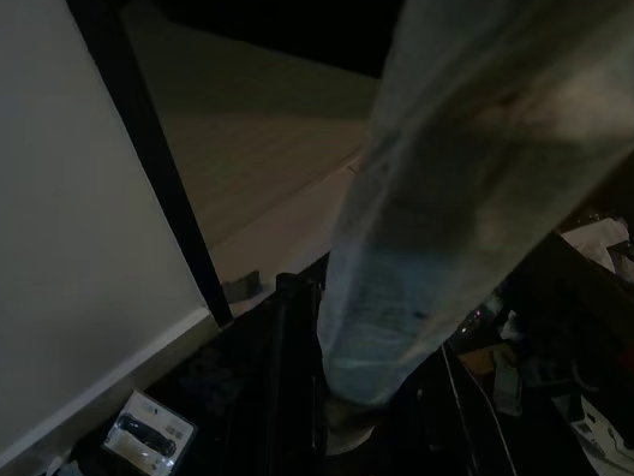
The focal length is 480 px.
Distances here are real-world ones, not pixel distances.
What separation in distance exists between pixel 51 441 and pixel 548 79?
69.3 cm

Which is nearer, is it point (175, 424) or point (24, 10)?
point (24, 10)

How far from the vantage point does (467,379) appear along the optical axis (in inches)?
2.95

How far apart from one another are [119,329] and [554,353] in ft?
1.807

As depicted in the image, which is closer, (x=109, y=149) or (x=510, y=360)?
(x=109, y=149)

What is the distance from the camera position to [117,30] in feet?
1.162

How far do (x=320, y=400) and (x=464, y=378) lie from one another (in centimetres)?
2.3

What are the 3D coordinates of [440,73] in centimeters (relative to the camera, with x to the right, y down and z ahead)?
(1.2, -1.6, 4.6)

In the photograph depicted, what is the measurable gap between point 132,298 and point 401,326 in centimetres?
53.9

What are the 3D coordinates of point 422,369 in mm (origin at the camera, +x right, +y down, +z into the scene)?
(16, 20, 72)

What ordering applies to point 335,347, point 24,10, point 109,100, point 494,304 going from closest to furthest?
point 335,347 < point 24,10 < point 109,100 < point 494,304

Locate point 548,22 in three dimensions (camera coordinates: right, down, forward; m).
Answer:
(0.019, -0.018, 0.040)

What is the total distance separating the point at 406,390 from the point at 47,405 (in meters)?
0.608

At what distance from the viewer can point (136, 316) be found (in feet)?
1.877

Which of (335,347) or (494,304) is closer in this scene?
(335,347)

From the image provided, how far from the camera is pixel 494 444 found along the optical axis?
0.218ft

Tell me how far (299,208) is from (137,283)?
1.145ft

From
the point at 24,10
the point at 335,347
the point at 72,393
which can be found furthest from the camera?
the point at 72,393

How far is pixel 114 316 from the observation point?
0.545m

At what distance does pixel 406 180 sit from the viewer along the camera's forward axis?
5.1 centimetres

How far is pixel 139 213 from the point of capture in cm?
48.0

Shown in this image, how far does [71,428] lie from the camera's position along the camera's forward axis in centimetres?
59.4

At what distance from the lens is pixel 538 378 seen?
2.028 feet
